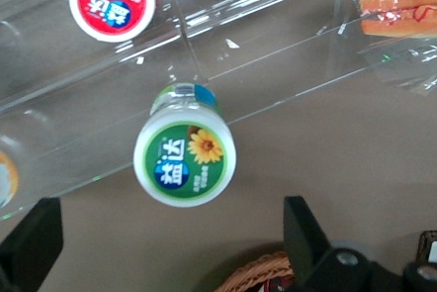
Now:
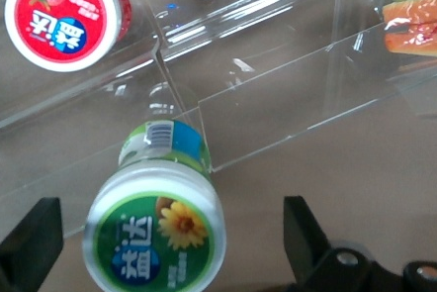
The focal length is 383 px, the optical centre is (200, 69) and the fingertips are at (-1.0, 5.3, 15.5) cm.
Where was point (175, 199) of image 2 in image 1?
[201, 127]
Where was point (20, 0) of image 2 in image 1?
out of view
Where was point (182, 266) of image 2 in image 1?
[204, 176]
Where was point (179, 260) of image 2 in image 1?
[202, 172]
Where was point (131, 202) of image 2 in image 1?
[169, 129]
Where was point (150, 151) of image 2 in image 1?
[179, 100]
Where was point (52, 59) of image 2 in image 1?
[104, 32]
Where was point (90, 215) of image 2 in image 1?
[139, 139]
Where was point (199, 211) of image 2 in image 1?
[217, 136]
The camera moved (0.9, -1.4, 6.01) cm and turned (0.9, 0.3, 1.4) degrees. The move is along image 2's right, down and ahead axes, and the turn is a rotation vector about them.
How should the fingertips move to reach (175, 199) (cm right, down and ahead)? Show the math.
Match in image 1: (201, 127)
Lens distortion: small
Corrected for the turn = (201, 127) rotated by (-0.9, -0.3, -1.4) degrees = (200, 133)
Shift in y = 133 - 199 = -66 px
Pixels from centre = 133 - 69 = 64 px
Depth = (focal length * move down - pixels from centre * move ahead) / shift = (383 * (-1.4) - 64 * 6.01) / (-66) = (-536.2 - 384.64) / (-66) = -920.84 / (-66) = 14.0 cm
Right of the camera = (x - centre x) * depth / focal length = (175 - 200) * 14.0 / 383 = -0.9 cm
Down from the camera = (y - centre y) * depth / focal length = (199 - 69) * 14.0 / 383 = 4.8 cm
From the fingertips = (right, down, depth) - fingertips = (-0.9, 4.8, 14.0) - (-1.0, 5.3, 15.5) = (0.1, -0.5, -1.5) cm
Would the fingertips close on that exact spot? yes
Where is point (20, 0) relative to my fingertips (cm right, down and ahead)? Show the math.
Match in image 1: out of view, so can't triangulate
Depth by eye ~ 18.5 cm
Right of the camera = (x - centre x) * depth / focal length = (20 - 200) * 18.5 / 383 = -8.7 cm
Down from the camera = (y - centre y) * depth / focal length = (0 - 69) * 18.5 / 383 = -3.3 cm
From the fingertips = (right, down, depth) - fingertips = (-8.7, -3.3, 18.5) - (-1.0, 5.3, 15.5) = (-7.7, -8.6, 3.0) cm
Would the fingertips close on that exact spot? no
